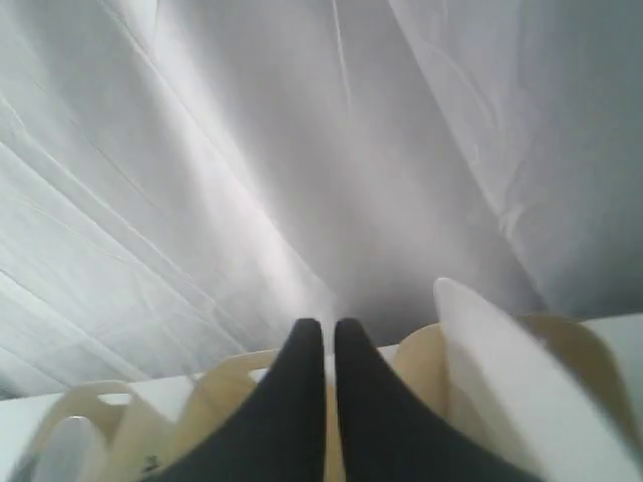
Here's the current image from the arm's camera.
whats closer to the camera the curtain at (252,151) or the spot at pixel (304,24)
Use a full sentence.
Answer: Between the curtain at (252,151) and the spot at pixel (304,24), the one that comes first in depth is the spot at pixel (304,24).
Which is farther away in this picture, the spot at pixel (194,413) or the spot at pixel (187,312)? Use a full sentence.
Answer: Of the spot at pixel (194,413) and the spot at pixel (187,312), the one sitting further away is the spot at pixel (187,312).
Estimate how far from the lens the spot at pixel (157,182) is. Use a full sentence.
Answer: The camera is separated from the spot at pixel (157,182) by 62.6 centimeters.
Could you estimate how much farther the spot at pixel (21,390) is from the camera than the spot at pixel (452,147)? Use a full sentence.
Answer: The depth gap between the spot at pixel (452,147) and the farther spot at pixel (21,390) is 61.1 centimeters.
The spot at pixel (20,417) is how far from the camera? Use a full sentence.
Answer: The estimated depth of the spot at pixel (20,417) from the camera is 98.2 centimeters.
